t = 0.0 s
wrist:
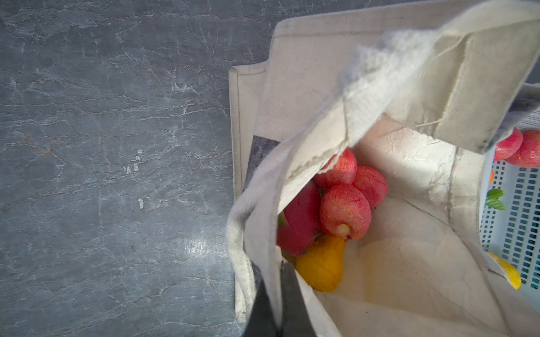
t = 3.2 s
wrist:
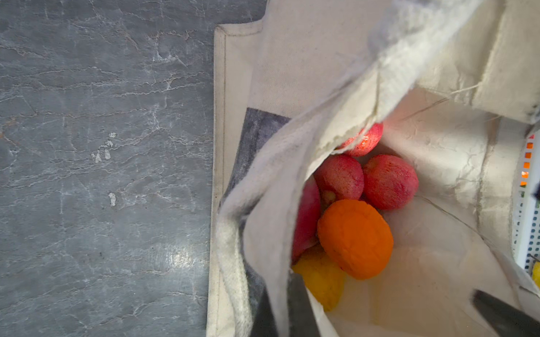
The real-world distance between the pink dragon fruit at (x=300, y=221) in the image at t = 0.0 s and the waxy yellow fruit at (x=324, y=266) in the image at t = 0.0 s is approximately 5.7 centimeters.
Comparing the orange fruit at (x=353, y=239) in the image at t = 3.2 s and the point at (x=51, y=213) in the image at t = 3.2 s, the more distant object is the point at (x=51, y=213) in the image at t = 3.2 s.
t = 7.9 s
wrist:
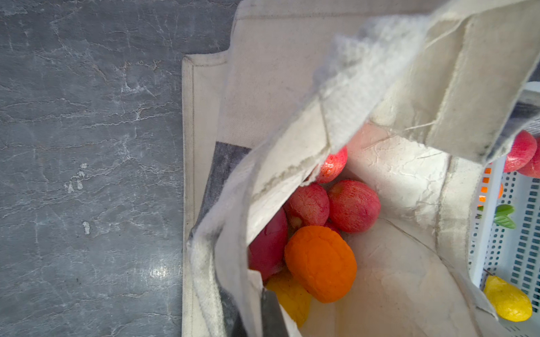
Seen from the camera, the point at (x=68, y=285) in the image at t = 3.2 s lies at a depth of 29.6 centimeters.
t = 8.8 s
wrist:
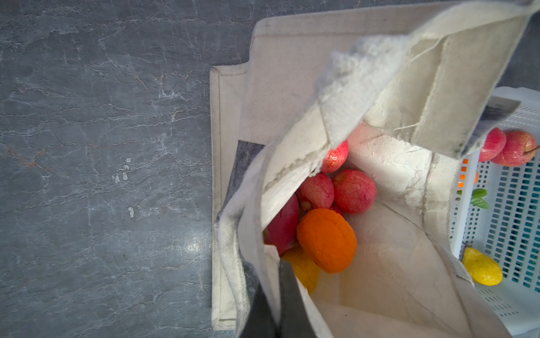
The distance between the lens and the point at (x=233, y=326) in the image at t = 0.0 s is 32.2 centimeters.
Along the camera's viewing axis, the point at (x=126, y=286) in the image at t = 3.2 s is 30.6 centimeters out.
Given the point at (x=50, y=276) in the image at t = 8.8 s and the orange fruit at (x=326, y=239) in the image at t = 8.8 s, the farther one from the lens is the point at (x=50, y=276) in the image at t = 8.8 s.
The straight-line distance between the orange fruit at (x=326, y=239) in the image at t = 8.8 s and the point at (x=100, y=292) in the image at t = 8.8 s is 32.6 centimeters.
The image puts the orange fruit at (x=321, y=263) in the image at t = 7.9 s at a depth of 21.4 centimeters.
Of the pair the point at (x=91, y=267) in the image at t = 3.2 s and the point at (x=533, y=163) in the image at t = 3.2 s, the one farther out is the point at (x=91, y=267) in the image at t = 3.2 s.
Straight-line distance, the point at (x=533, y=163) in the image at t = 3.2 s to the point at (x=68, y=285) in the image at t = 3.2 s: 52.6 centimeters.
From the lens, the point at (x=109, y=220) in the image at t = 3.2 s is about 29.3 centimeters away.
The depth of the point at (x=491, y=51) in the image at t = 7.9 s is 9.3 centimeters.
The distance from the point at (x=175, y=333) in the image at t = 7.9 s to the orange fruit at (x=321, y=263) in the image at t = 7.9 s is 22.7 centimeters.
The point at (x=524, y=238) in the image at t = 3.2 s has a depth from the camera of 25.8 centimeters.
